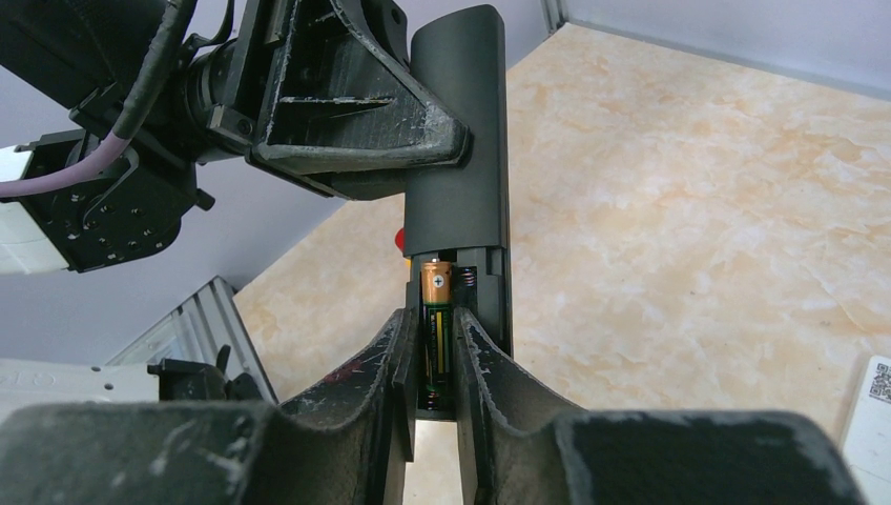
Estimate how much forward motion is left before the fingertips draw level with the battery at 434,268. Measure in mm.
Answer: 12 millimetres
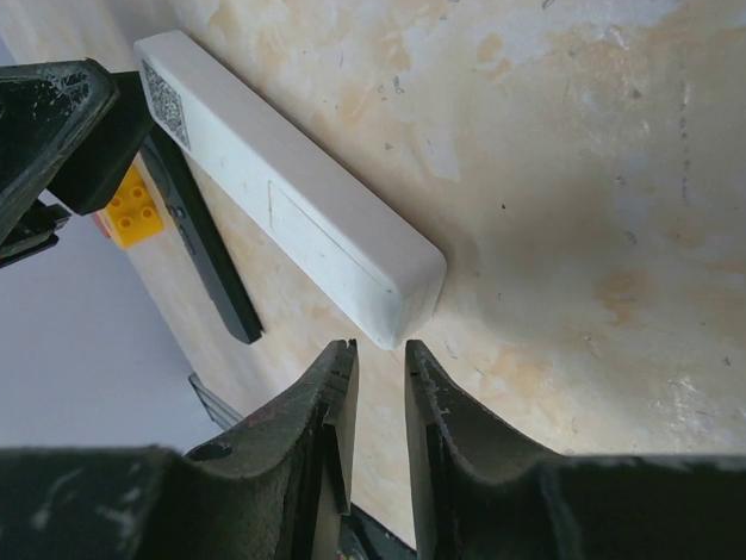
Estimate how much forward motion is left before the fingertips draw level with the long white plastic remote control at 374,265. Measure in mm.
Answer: 14 millimetres
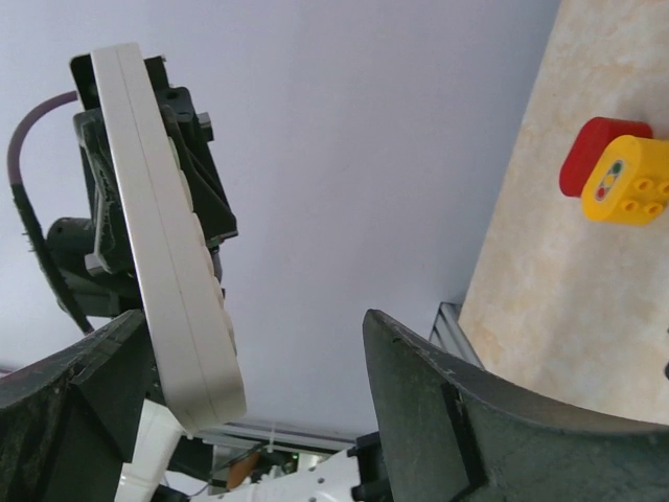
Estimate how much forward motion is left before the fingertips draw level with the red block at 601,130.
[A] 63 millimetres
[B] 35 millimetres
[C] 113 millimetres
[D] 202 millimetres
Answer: D
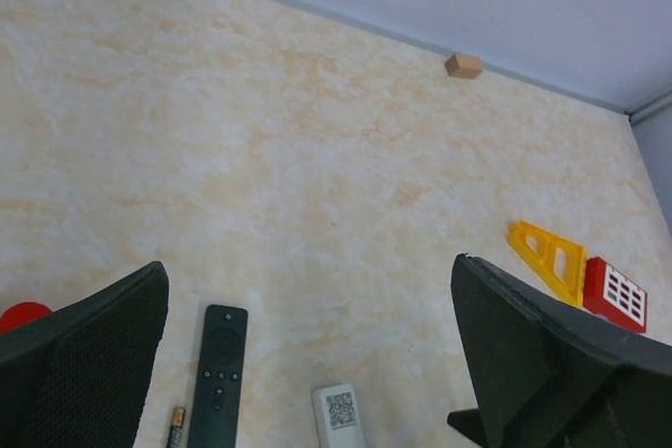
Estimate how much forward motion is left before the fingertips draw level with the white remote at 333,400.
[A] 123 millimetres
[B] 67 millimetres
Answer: B
